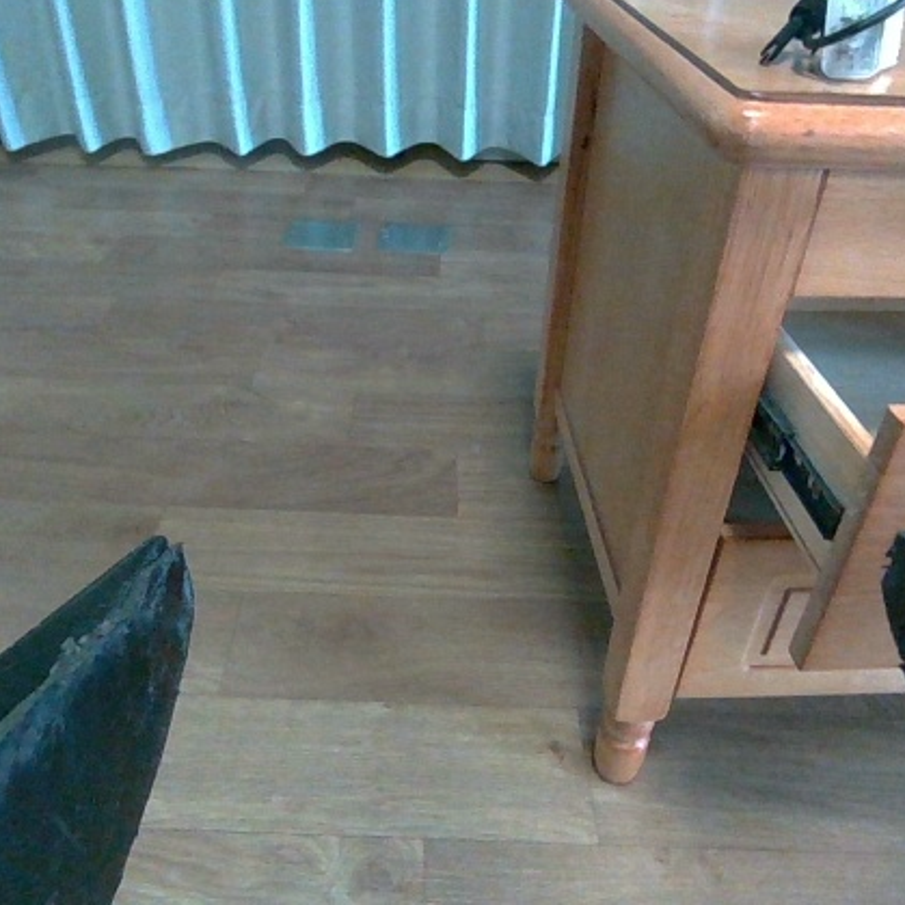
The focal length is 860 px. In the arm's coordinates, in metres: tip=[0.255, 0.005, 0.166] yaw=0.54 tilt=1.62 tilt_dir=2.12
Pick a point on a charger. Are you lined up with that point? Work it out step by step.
Charger: pixel (858, 31)
Where the gripper would land if lowered straight down: below the picture
Gap right in the picture ≈ 0.158 m
Gap up in the picture ≈ 0.301 m
Picture right, in the arm's axes = (cos(yaw), sin(yaw)) = (cos(0.54), sin(0.54)) = (0.858, 0.514)
Picture up, in the arm's axes = (-sin(yaw), cos(yaw)) = (-0.514, 0.858)
Move = gap right × picture right + gap up × picture up = 0.158 × (0.858, 0.514) + 0.301 × (-0.514, 0.858) = (-0.019, 0.339) m
Goal = tip + move = (0.255, 0.005) + (-0.019, 0.339) = (0.236, 0.344) m
Distance to move = √((-0.019)² + 0.339²) = 0.340 m
Lined up (within 0.02 m)? 0.340 ≥ 0.02, so no
